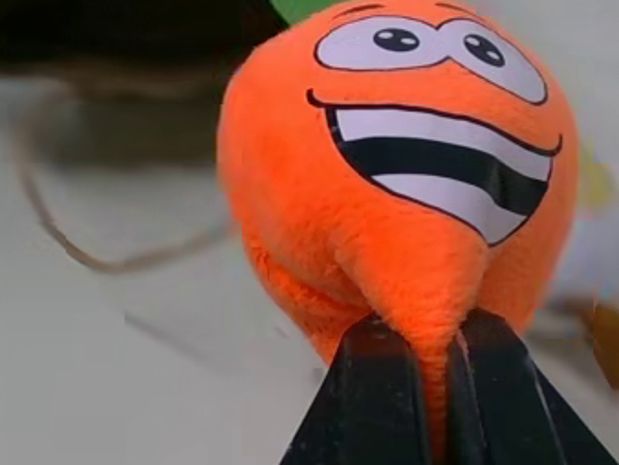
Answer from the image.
Tell me the distance from the viewpoint to the spot at pixel column 409, row 257.
A: 0.053 meters
B: 0.153 meters
C: 0.262 meters
D: 0.090 meters
D
Report the depth value at the spot at pixel column 541, row 74.
A: 0.220 meters
B: 0.384 meters
C: 0.125 meters
C
Need the closer of the spot at pixel column 293, row 445 and the spot at pixel column 99, row 282 to the camera.
A: the spot at pixel column 293, row 445
B: the spot at pixel column 99, row 282
A
If I drew a straight line from the spot at pixel column 477, row 176 to the spot at pixel column 99, row 282, how long would it be?
A: 0.141 meters
B: 0.090 meters
C: 0.057 meters
D: 0.221 meters
D
Estimate depth: the spot at pixel column 493, row 125.
A: 0.107 meters
B: 0.163 meters
A
Camera-to-spot at pixel column 486, row 99 range?
A: 0.053 meters
B: 0.109 meters
B
In this picture, how far from the camera is the spot at pixel column 477, row 176?
A: 0.470 meters
B: 0.217 meters
C: 1.021 meters
D: 0.100 meters
D
Distance from the spot at pixel column 493, row 125 to the spot at pixel column 409, row 257?
A: 0.064 meters
B: 0.030 meters
B
